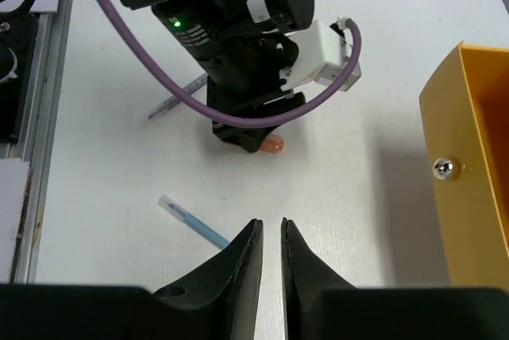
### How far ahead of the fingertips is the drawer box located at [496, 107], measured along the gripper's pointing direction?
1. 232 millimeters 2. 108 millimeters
1.

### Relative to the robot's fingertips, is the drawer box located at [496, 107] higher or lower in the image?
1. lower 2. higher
2.

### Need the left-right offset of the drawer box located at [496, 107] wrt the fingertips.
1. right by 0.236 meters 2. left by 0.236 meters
1.

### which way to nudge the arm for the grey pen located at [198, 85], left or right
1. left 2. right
1.

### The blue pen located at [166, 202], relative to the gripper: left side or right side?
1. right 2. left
2.

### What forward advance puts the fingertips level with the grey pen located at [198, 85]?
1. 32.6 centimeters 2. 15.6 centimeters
1.

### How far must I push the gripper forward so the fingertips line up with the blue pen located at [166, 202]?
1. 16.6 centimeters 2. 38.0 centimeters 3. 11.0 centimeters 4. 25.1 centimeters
1.

